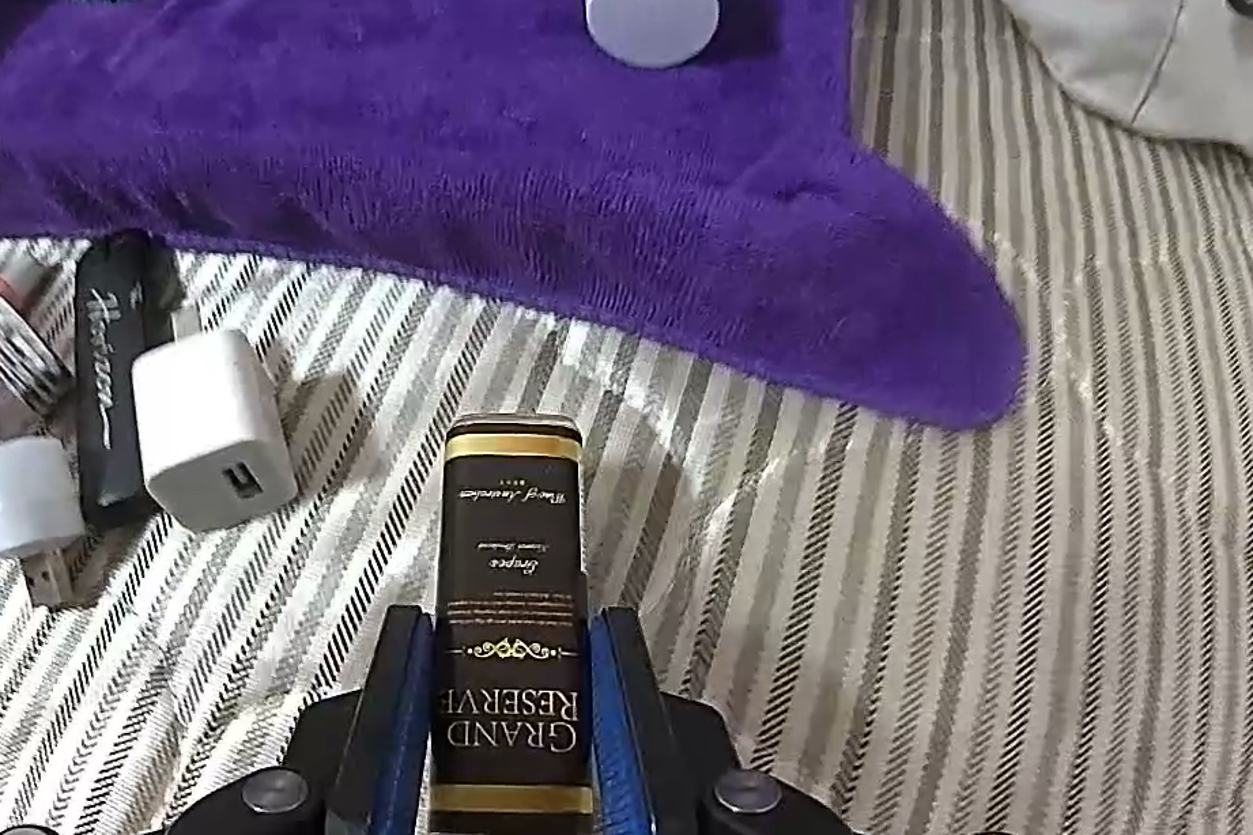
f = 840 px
<question>Could the gripper sweep through the whole left half of the photo and hit the part of the purple towel at column 361, row 67?</question>
<answer>yes</answer>
<question>Is the left half of the image free of the white charger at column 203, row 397?</question>
<answer>no</answer>
<question>If I poke the purple towel at column 361, row 67 on its left side, will it slide toward the centre of the photo?</question>
<answer>yes</answer>
<question>Would the white charger appear on the left or right if this photo were shown unmirrored?</question>
<answer>left</answer>
